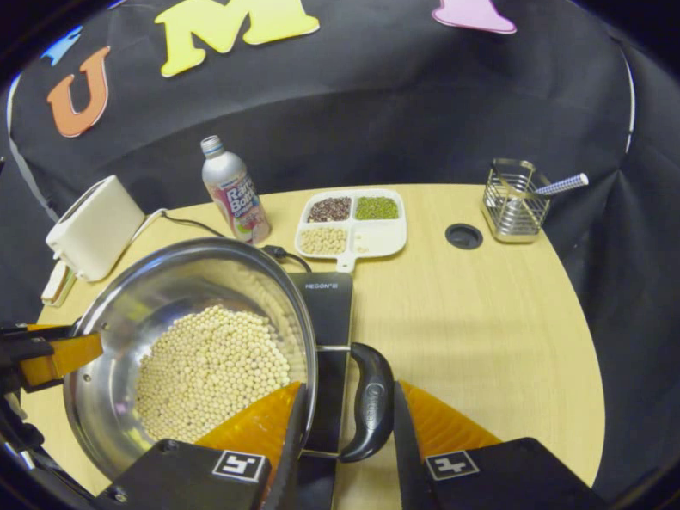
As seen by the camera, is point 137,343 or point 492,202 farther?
point 492,202

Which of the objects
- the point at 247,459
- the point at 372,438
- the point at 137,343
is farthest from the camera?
the point at 137,343

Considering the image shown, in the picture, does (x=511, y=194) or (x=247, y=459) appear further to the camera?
(x=511, y=194)

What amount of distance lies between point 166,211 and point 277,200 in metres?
0.325

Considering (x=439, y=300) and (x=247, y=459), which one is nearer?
(x=247, y=459)

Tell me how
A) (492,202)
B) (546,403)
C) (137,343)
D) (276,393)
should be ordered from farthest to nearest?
(492,202)
(137,343)
(546,403)
(276,393)

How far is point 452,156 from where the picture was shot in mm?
504

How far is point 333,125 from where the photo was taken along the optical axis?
487 millimetres

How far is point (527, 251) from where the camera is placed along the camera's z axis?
0.306 m

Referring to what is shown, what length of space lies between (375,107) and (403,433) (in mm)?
542

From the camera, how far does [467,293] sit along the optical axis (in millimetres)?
279

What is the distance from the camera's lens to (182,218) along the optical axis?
20.90 inches

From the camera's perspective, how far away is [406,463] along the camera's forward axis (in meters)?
0.064

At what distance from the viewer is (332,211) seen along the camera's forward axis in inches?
16.55

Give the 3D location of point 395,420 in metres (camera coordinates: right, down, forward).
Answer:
(0.024, 0.080, 0.098)

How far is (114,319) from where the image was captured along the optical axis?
0.200 meters

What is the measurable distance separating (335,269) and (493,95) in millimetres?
480

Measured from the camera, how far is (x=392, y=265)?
0.328 m

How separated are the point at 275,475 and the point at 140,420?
217 millimetres

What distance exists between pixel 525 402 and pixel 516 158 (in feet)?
1.732

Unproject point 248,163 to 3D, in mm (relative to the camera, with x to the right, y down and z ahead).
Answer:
(-203, -235, 564)

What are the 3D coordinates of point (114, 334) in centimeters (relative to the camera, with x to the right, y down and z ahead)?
(-23.0, 8.4, 19.7)

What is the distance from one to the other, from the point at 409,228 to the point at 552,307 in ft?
0.734
